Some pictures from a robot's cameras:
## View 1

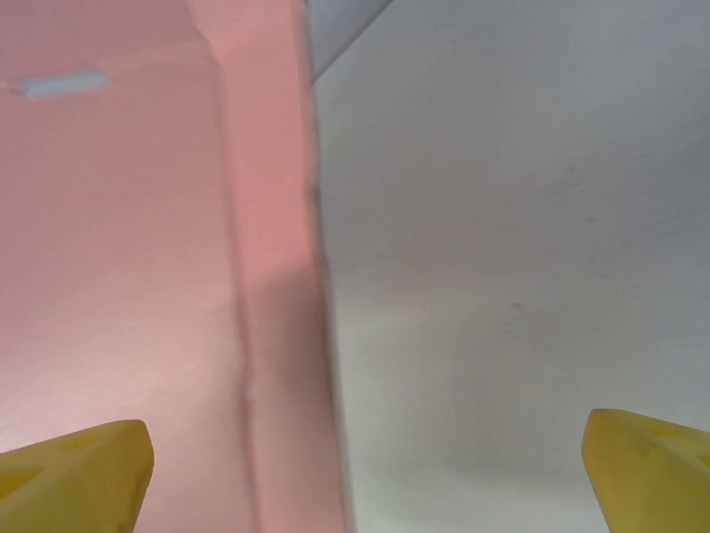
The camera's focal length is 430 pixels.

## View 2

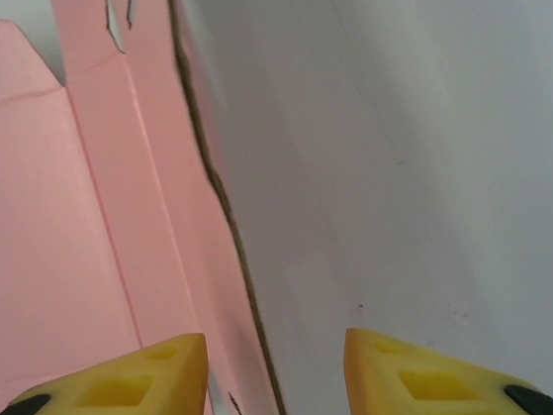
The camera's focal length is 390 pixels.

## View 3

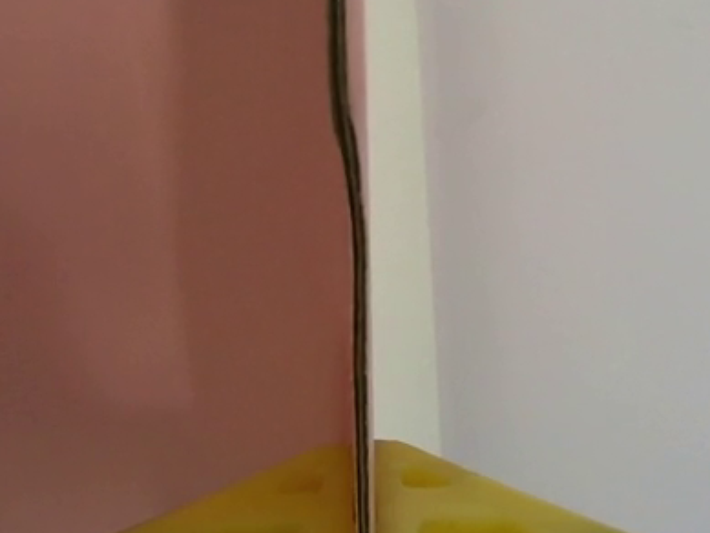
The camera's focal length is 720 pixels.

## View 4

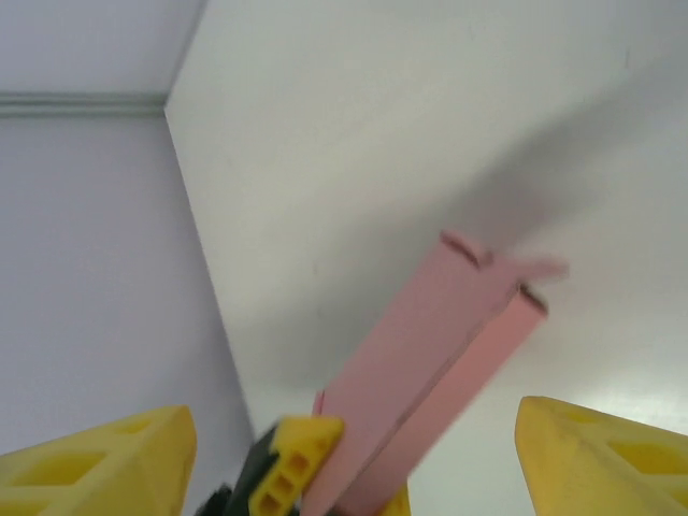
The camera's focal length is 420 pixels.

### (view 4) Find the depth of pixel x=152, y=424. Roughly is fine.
It's about 0.08 meters away.

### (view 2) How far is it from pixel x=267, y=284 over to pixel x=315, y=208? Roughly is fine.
0.05 meters or so.

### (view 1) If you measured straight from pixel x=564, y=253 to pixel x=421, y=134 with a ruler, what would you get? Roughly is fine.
I get 0.15 meters.

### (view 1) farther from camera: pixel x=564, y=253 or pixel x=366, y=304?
It would be pixel x=366, y=304.

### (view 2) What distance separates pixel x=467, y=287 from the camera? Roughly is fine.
That's 0.26 meters.

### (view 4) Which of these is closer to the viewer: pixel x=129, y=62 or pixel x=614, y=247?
Pixel x=614, y=247, it seems.

